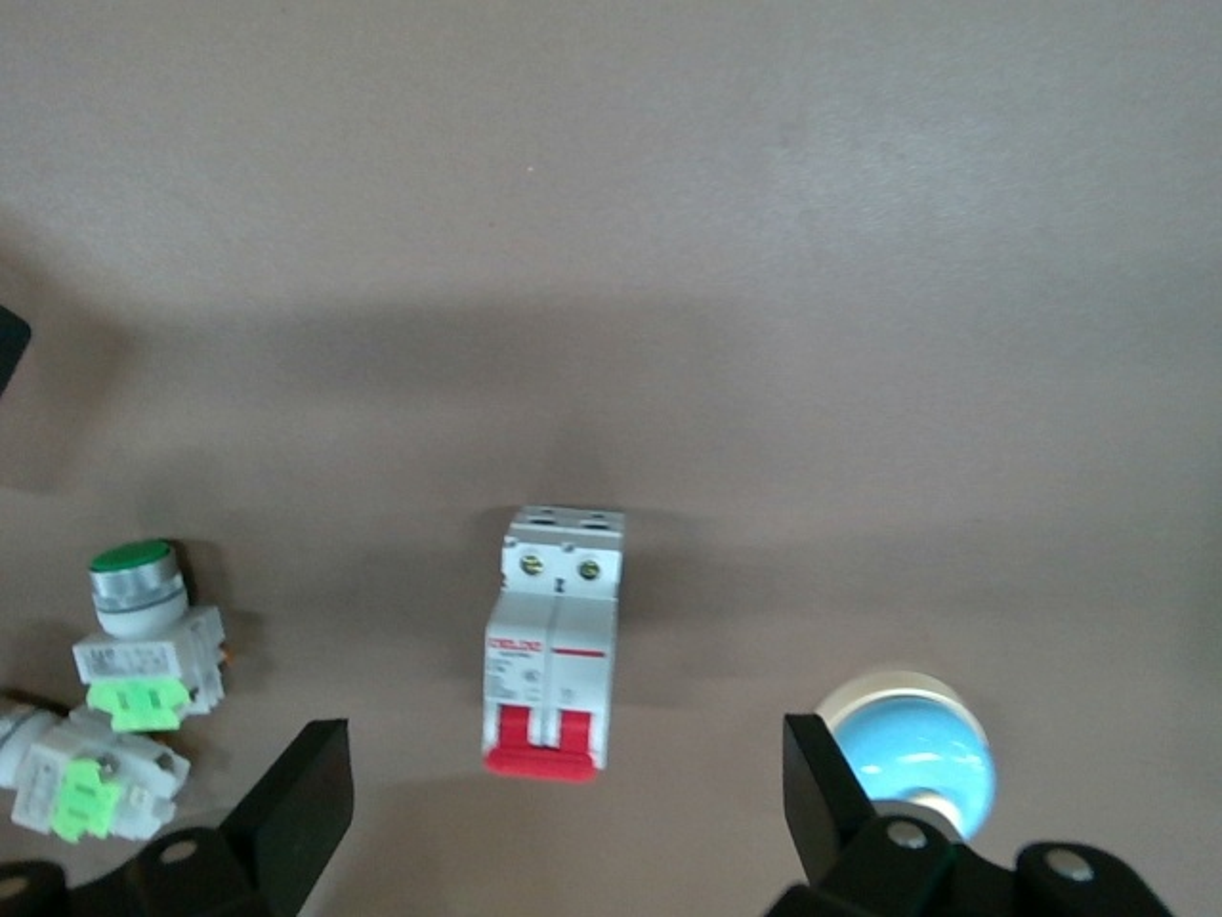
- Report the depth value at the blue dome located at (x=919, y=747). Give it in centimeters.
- 25.3 cm
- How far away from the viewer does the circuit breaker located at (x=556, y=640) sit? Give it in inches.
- 8.3 in
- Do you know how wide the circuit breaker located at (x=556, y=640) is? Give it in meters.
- 0.037 m
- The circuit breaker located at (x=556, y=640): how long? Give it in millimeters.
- 89 mm
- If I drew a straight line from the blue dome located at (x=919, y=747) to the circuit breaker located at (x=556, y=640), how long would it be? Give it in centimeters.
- 13.7 cm
